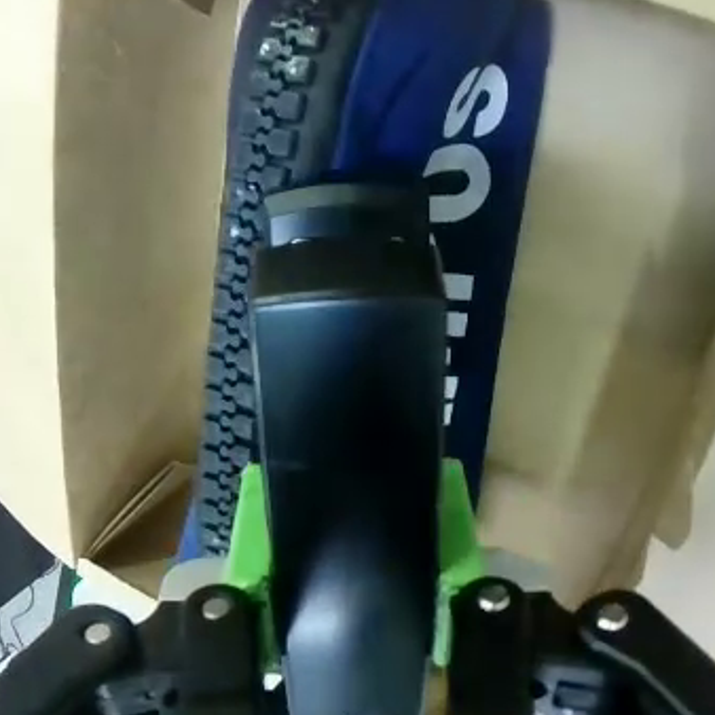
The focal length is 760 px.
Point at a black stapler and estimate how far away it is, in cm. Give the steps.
Location: (345, 434)
Endpoints: (263, 468), (441, 468)
Size in the image = 441 - 263 = 178 px
Physical size ≈ 2.6 cm
Depth = focal length × physical size / size in the image = 760 × 2.6 / 178 = 11.1 cm
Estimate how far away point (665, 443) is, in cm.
23.2
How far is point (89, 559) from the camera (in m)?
0.269
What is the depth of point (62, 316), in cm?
23.0
